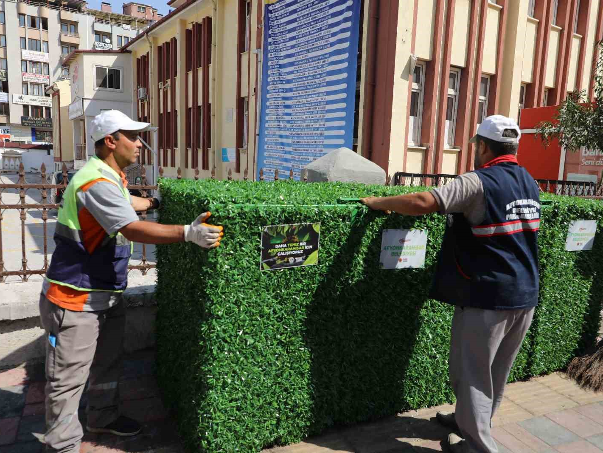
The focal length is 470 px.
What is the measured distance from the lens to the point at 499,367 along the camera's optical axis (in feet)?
9.78

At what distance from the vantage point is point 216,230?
2455 millimetres

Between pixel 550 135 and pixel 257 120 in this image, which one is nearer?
pixel 550 135

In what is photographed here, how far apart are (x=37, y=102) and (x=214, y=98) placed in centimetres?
5194

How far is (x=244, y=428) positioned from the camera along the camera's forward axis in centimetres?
281

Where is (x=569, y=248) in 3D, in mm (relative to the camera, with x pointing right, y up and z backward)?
(2299, -188, -4085)

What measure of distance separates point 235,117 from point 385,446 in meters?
14.4

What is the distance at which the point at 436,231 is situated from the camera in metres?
3.32

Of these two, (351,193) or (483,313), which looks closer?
(483,313)

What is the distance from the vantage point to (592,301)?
4.45 metres

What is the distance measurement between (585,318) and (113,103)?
96.3 feet

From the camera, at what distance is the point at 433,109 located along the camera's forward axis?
11.4 meters

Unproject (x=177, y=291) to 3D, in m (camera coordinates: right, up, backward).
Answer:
(-0.85, -0.44, -3.18)

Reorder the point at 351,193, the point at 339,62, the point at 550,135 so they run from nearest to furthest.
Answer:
the point at 351,193 → the point at 550,135 → the point at 339,62

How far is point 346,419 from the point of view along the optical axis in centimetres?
324

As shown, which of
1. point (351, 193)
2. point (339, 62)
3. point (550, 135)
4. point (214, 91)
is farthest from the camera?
point (214, 91)

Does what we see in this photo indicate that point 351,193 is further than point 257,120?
No

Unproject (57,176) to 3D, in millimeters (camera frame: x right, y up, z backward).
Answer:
(-8623, 1759, -16442)

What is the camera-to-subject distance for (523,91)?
545 inches

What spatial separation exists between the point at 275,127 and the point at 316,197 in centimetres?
1053

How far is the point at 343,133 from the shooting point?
34.3 feet

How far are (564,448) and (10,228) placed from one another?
15.2 m

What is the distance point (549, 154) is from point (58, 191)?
424 inches
